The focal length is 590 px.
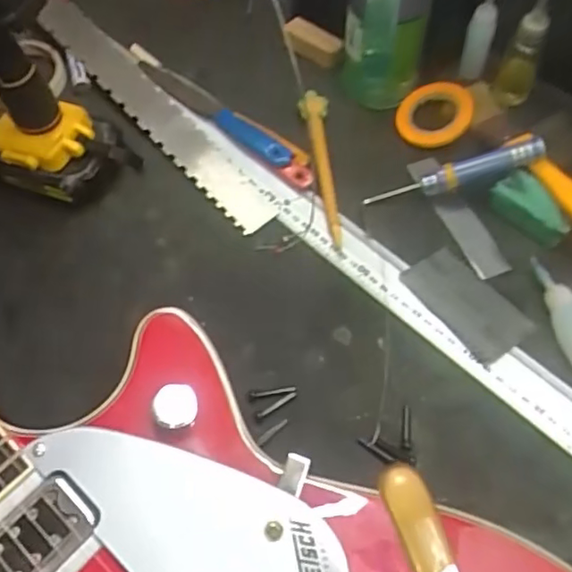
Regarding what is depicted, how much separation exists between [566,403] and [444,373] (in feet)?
0.251

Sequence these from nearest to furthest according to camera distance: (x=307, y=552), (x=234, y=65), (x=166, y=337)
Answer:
(x=307, y=552)
(x=166, y=337)
(x=234, y=65)

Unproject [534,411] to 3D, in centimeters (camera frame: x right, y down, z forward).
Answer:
(15.9, 8.0, 37.4)

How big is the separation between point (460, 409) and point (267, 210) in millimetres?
204

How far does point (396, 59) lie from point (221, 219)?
0.189m

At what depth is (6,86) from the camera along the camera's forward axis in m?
0.399

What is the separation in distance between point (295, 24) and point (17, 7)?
27.3 cm

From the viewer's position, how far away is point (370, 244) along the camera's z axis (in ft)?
1.443

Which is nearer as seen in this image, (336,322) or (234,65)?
(336,322)

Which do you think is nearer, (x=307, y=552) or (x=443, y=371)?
(x=307, y=552)

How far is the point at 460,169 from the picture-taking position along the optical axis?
1.453 ft

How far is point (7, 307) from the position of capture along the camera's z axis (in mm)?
420

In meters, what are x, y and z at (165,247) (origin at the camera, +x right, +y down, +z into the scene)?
(-0.091, -0.029, 0.443)

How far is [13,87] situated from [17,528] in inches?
11.29

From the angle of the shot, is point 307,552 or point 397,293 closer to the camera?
point 307,552

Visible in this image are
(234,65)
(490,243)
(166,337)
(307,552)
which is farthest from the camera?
(234,65)

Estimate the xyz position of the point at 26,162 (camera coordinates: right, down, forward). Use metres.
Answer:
(-0.196, -0.094, 0.443)

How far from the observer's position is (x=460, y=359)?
0.395 m

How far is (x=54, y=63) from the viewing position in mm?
540

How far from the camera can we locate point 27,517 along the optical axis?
264mm

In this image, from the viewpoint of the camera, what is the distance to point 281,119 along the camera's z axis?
0.554m

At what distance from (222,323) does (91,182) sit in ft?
0.523

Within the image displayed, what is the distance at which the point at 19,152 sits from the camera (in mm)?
441
